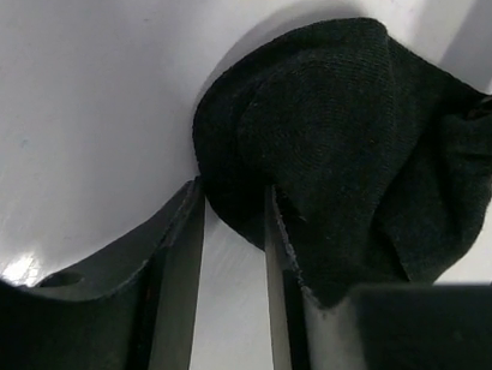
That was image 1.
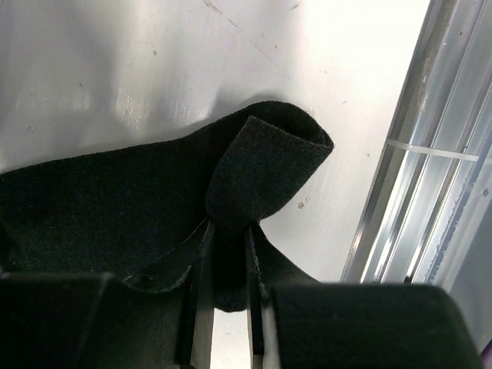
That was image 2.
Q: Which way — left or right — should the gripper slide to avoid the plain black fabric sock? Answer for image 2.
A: Right.
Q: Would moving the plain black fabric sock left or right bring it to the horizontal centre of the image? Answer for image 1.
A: Left.
